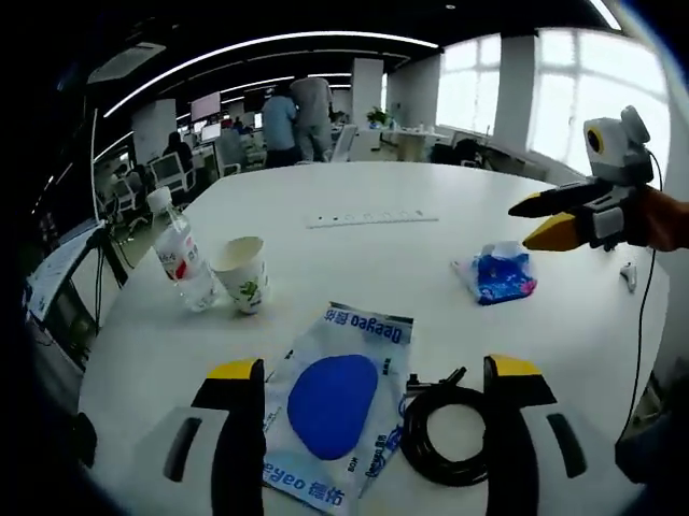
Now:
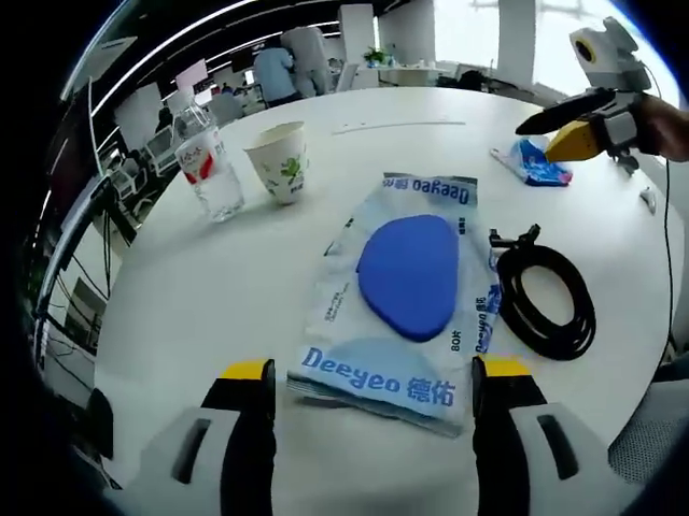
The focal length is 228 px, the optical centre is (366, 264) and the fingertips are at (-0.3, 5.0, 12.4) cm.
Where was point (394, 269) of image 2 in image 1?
[315, 404]
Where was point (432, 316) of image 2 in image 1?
[336, 445]
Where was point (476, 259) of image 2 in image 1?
[389, 400]
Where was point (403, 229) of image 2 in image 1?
[332, 368]
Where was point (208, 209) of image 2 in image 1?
[184, 294]
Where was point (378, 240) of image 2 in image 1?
[309, 376]
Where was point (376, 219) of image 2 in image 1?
[312, 354]
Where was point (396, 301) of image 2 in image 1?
[312, 430]
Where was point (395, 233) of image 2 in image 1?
[324, 371]
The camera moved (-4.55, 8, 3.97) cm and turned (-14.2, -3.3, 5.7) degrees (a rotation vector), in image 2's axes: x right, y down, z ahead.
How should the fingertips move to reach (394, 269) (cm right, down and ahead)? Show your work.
Same point in image 1: (315, 404)
Lens distortion: too large to triangulate
Estimated depth ≈ 16.6 cm
Right of the camera = (x − centre x) × depth ÷ focal length = (394 − 366) × 16.6 ÷ 228 = 2.0 cm
Down from the camera = (y − centre y) × depth ÷ focal length = (269 − 264) × 16.6 ÷ 228 = 0.4 cm
Offset = (right, down, depth) − fingertips = (2.0, 0.4, 16.6) − (-0.3, 5.0, 12.4) = (2.3, -4.6, 4.2) cm
Between the fingers? no
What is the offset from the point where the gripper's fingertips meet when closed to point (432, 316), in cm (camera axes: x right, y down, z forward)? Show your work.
Same point in image 1: (336, 445)
Lens distortion: too large to triangulate
Estimated depth ≈ 14.2 cm
Right of the camera ≈ 4.3 cm
Down from the camera ≈ 3.4 cm
Offset = (right, down, depth) − fingertips = (4.3, 3.4, 14.2) − (-0.3, 5.0, 12.4) = (4.6, -1.6, 1.8) cm
Between the fingers? no
